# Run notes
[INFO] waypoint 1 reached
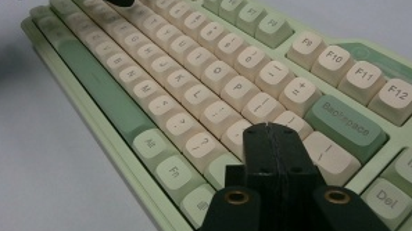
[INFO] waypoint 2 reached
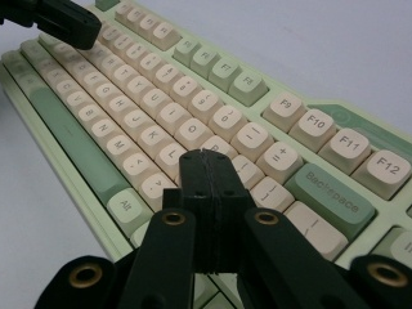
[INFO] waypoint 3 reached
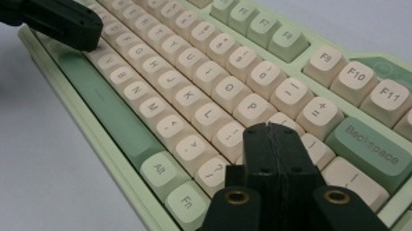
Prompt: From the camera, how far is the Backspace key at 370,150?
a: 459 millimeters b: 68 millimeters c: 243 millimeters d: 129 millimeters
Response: d: 129 millimeters

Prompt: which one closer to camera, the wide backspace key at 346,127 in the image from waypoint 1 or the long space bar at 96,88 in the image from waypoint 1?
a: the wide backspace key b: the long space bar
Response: a: the wide backspace key

